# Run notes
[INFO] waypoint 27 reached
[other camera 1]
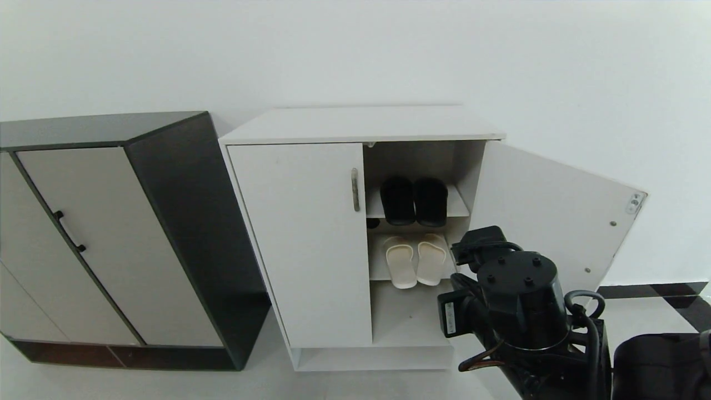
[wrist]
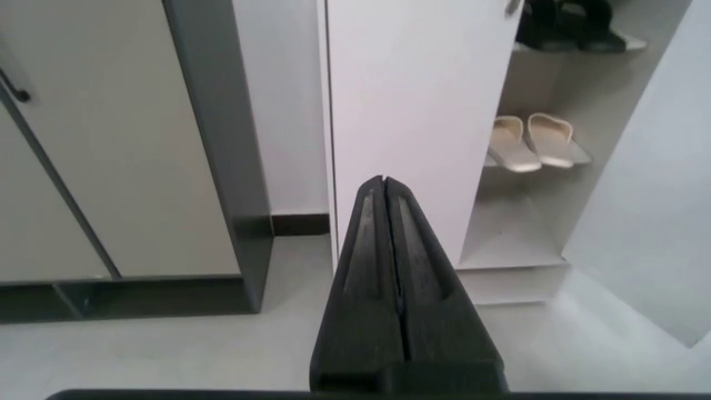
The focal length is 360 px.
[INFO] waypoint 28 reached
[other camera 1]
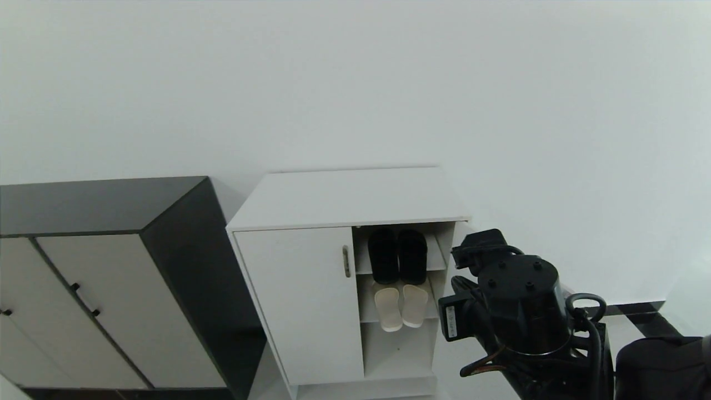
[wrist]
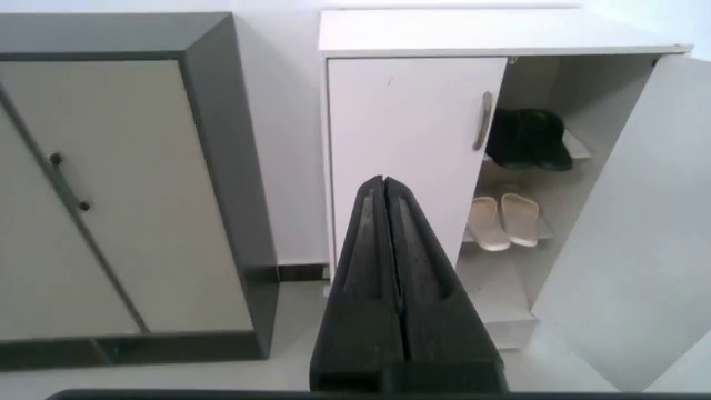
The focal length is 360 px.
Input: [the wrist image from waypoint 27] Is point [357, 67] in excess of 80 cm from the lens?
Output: No.
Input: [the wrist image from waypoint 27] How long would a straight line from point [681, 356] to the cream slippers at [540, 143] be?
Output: 59.2 cm.
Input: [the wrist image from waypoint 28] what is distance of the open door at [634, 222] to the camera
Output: 63.8 cm.
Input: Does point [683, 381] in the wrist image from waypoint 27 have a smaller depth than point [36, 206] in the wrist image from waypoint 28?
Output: No.
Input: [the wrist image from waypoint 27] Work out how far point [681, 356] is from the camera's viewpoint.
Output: 80.5 cm.
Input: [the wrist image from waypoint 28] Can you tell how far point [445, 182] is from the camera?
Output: 63.2 cm.
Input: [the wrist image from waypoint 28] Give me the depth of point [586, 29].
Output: 58.3 cm.
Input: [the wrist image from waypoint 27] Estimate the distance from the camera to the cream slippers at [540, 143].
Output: 70.8 cm.
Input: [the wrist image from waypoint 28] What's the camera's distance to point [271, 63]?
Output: 77.0 cm.
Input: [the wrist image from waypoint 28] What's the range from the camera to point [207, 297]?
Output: 79.2 cm.
